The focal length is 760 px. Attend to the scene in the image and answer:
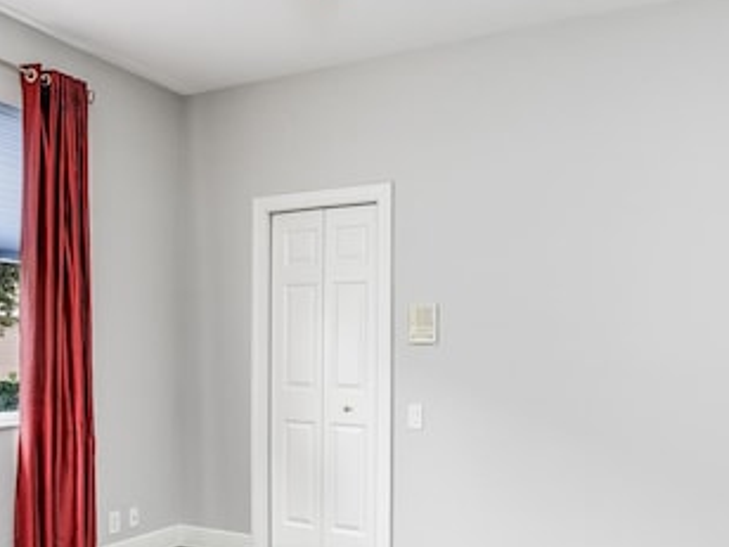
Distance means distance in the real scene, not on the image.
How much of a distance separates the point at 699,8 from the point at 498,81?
1010 mm

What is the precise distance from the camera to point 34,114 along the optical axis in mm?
3949

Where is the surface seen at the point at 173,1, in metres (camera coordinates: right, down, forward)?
(-0.93, -1.31, 3.78)

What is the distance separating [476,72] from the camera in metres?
4.25

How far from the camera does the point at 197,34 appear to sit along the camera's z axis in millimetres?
4172

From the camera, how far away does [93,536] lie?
403 centimetres

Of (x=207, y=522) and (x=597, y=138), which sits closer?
(x=597, y=138)

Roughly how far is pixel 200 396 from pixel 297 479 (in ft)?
2.89

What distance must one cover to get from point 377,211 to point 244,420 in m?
1.58

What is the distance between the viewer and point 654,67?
12.5ft

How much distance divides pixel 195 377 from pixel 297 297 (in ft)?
3.02

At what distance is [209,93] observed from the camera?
5.12 m

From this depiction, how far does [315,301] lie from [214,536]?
1669 millimetres

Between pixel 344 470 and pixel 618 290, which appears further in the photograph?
pixel 344 470

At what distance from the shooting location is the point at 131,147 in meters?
4.74

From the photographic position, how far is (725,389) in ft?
11.5

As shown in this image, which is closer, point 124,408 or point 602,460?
point 602,460

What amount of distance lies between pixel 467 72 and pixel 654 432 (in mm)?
2144

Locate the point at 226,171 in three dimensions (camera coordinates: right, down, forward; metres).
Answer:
(-0.91, -0.65, 5.00)

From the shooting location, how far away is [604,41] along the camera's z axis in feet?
12.9

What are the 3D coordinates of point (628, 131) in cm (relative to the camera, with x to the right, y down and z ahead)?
(131, -70, 385)
